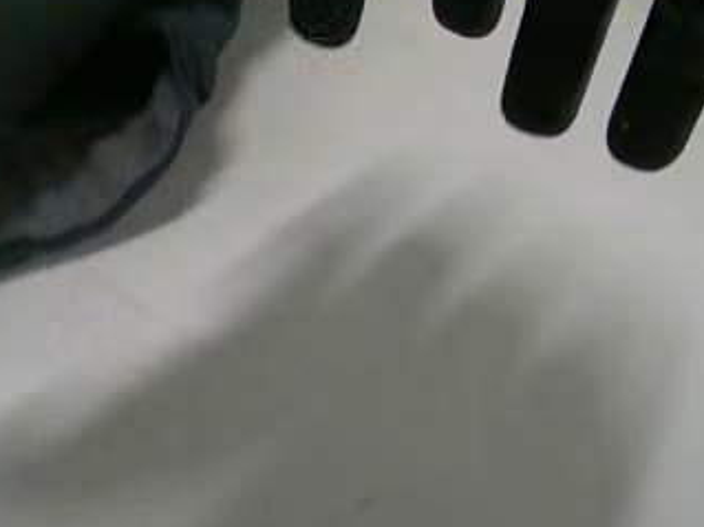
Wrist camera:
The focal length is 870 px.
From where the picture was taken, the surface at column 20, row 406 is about 14.6 cm away.
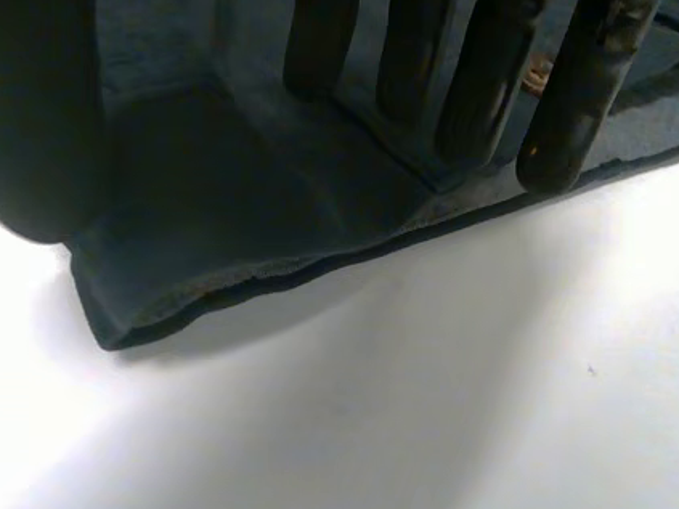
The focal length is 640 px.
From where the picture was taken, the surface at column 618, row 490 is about 13.4 cm away.
